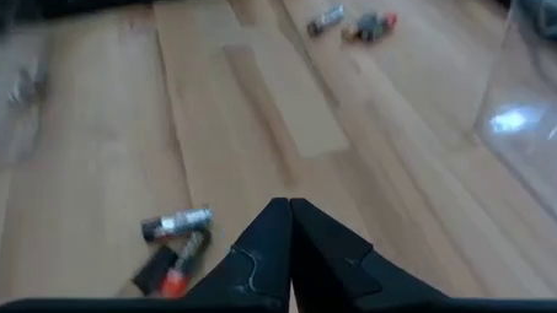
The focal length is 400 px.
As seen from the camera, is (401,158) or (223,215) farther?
(401,158)

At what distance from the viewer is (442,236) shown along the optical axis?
0.273 m

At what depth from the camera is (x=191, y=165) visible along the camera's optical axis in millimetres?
315

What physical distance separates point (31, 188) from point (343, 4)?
0.387 metres

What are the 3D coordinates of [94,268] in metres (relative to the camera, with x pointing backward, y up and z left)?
(-0.256, -0.074, 0.122)

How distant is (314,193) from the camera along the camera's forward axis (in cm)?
29.6

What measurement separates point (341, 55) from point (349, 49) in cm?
1.5

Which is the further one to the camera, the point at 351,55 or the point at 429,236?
the point at 351,55

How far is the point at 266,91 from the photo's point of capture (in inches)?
14.75

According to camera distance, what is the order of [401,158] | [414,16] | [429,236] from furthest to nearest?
[414,16] → [401,158] → [429,236]

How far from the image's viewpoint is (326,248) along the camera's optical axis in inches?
2.97

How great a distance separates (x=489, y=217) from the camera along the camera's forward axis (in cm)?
28.3

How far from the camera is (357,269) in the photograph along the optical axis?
6.7 centimetres

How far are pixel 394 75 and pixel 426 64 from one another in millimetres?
38

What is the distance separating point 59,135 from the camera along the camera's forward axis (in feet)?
1.111

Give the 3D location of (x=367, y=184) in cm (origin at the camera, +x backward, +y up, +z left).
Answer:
(-30.1, -2.1, -6.4)

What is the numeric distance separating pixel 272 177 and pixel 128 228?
0.112 meters

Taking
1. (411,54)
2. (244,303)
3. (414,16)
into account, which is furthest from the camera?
(414,16)

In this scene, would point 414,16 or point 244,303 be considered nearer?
point 244,303

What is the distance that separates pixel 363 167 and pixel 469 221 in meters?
0.080

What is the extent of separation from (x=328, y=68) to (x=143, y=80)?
18.5 cm

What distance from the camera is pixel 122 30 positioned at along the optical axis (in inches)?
17.86

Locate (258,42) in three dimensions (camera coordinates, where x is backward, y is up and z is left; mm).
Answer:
(-430, 124, 22)
